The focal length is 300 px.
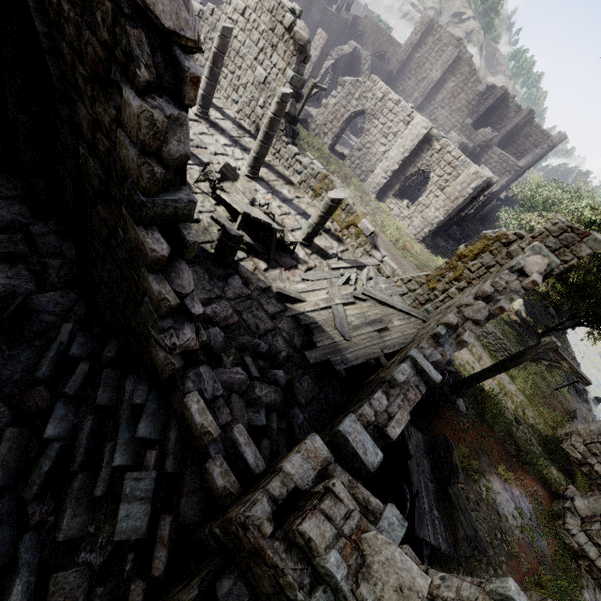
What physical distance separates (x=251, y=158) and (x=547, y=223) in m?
9.89

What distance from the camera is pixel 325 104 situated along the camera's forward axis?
24.1m

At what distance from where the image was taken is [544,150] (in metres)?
34.9

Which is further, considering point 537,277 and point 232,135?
point 232,135

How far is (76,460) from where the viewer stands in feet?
12.7

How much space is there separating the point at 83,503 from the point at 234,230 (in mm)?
6023

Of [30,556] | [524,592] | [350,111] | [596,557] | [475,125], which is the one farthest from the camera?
[475,125]

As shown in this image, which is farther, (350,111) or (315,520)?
(350,111)

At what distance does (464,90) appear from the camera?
1348 inches

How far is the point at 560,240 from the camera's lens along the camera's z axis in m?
8.34

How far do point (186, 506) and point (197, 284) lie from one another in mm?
4761

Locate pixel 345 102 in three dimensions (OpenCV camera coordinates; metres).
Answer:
(3.43, -15.21, 23.12)

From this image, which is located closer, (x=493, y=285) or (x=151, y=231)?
(x=151, y=231)

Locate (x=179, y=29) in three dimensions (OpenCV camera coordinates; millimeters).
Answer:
(-1104, -2479, 2750)

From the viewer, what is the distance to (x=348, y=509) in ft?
10.0

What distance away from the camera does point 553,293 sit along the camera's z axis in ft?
58.3

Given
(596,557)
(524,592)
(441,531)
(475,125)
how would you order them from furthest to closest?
1. (475,125)
2. (596,557)
3. (441,531)
4. (524,592)

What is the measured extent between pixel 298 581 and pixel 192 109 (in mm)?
14992

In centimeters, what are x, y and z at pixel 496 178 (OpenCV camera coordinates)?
(1456, -904, 2234)

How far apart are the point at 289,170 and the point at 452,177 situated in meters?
12.7

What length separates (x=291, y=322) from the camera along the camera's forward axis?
8430 millimetres

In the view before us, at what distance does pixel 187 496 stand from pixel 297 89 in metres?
14.6

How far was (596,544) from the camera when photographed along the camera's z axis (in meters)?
10.6
